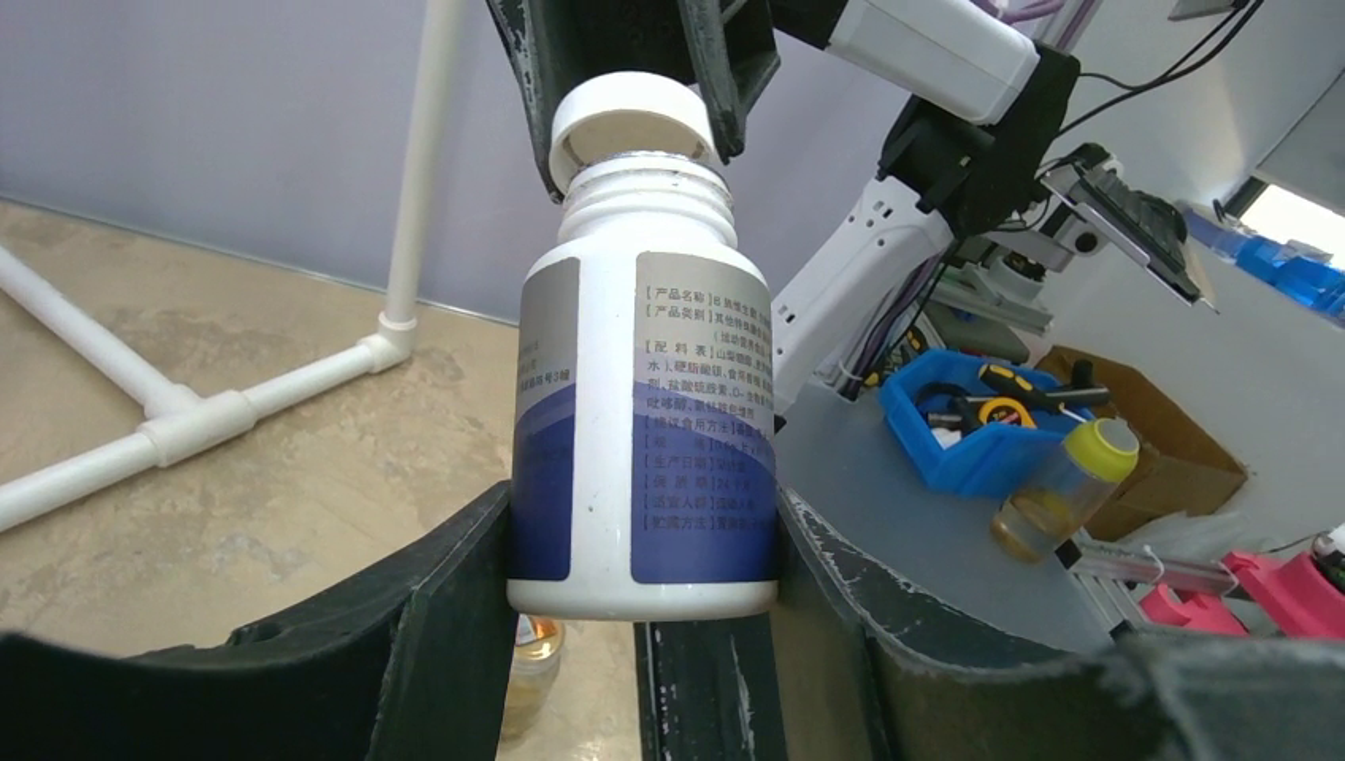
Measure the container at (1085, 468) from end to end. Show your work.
True size ≈ 18.2 cm
Edge pixels: (1008, 550), (1127, 425)
Apparent size = sqrt((1127 - 1008)^2 + (550 - 425)^2) = 173 px
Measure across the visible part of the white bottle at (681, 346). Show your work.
True size ≈ 4.6 cm
Edge pixels: (521, 346), (770, 346)
Apparent size = 770 - 521 = 249 px
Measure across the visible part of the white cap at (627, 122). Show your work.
True size ≈ 3.4 cm
Edge pixels: (552, 141), (703, 105)
Apparent size = sqrt((703 - 552)^2 + (141 - 105)^2) = 155 px
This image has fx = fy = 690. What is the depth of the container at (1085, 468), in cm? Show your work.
Depth = focal length * true size / apparent size = 690 * 18.2 / 173 = 72.6 cm
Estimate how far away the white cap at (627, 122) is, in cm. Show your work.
Depth = focal length * true size / apparent size = 690 * 3.4 / 155 = 15.1 cm
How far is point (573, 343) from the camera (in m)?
0.117
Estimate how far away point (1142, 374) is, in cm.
237.7
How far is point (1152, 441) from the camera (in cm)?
227.8
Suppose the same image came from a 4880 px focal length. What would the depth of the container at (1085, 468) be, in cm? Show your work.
Depth = focal length * true size / apparent size = 4880 * 18.2 / 173 = 513.4 cm
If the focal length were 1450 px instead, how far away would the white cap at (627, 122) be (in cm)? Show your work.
Depth = focal length * true size / apparent size = 1450 * 3.4 / 155 = 31.8 cm
